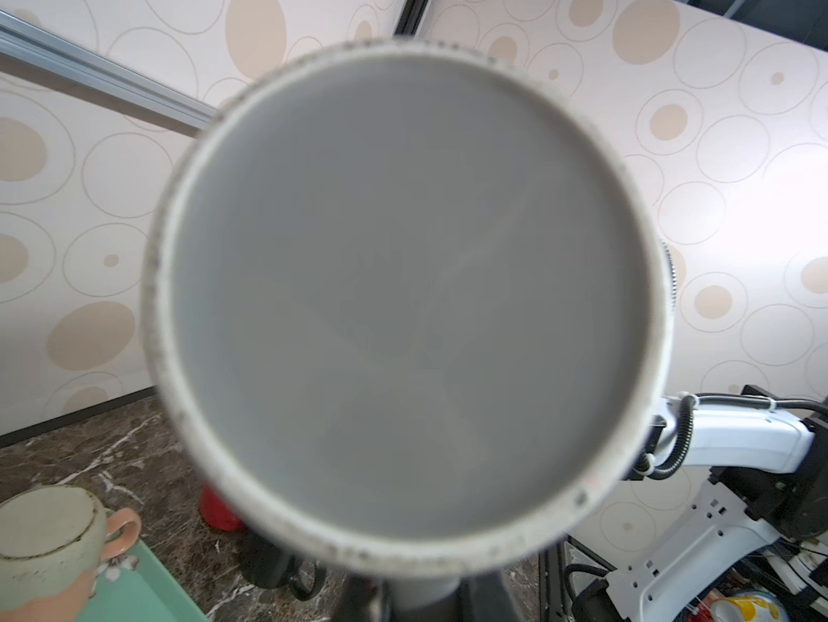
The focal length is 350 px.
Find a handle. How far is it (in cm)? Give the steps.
Position in the image: (126, 519)
Edge pixels: (119, 554), (126, 507)
Size in the image = √((126 - 119)² + (554 - 507)²) = 48 px
Physical size ≈ 5.1 cm
Depth = focal length × physical size / size in the image = 350 × 5.1 / 48 = 37.2 cm
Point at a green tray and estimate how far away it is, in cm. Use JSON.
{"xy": [144, 600], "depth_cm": 35.6}
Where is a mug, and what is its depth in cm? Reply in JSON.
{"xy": [32, 552], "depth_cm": 27.4}
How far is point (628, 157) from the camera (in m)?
0.659
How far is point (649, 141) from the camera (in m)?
0.646
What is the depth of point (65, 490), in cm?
32.0
